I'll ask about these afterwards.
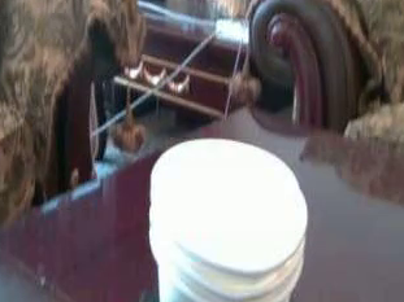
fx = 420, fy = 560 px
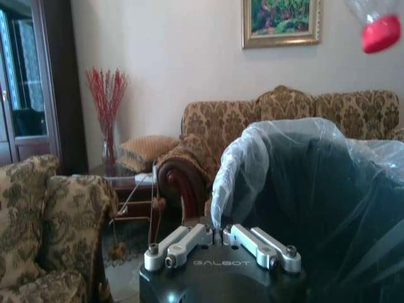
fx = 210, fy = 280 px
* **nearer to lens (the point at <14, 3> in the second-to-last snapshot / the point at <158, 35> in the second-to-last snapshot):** the point at <14, 3> in the second-to-last snapshot
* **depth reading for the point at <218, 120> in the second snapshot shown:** 190.8 cm
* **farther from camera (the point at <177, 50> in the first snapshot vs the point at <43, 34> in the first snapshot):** the point at <177, 50> in the first snapshot
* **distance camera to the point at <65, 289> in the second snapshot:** 70.0 cm
